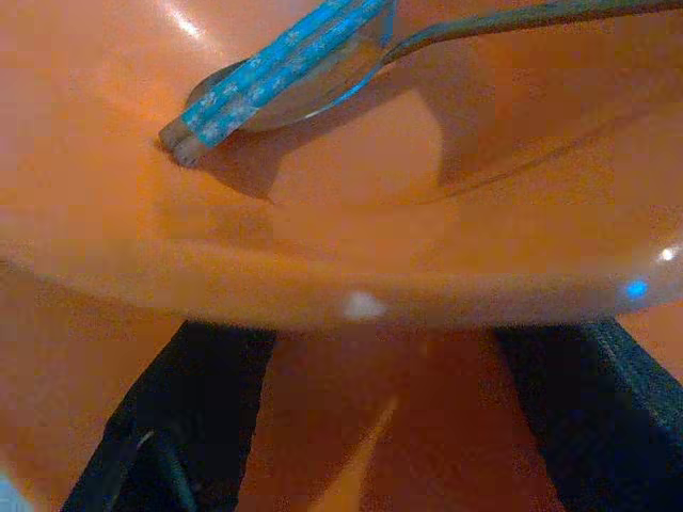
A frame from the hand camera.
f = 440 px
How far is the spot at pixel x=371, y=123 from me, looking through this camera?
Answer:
Around 11.7 cm
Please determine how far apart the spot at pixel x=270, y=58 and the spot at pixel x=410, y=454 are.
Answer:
Around 9.7 cm
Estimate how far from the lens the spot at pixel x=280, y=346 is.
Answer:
Around 9.5 cm
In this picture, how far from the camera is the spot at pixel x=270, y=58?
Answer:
Around 10.8 cm
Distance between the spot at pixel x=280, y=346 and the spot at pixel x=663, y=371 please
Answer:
Around 6.8 cm
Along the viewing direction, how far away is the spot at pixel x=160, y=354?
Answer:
Around 6.9 cm
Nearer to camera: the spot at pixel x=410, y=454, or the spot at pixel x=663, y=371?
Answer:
The spot at pixel x=663, y=371
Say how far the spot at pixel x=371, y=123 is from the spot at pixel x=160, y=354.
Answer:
Around 8.0 cm
